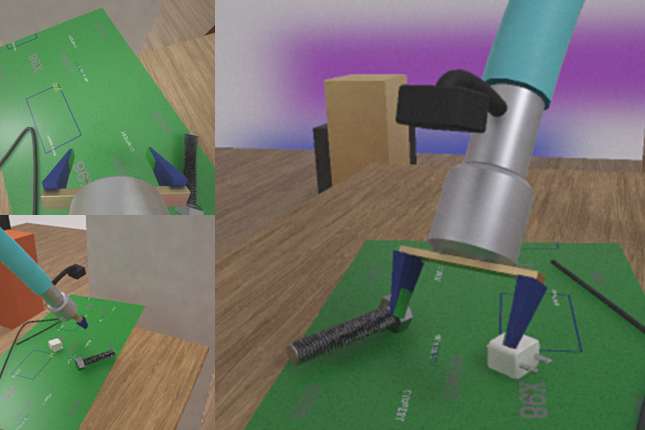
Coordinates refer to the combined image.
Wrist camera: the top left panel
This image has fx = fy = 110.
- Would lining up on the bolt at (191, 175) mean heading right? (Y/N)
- Y
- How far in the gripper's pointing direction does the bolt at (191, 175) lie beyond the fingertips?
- 1.2 cm ahead.
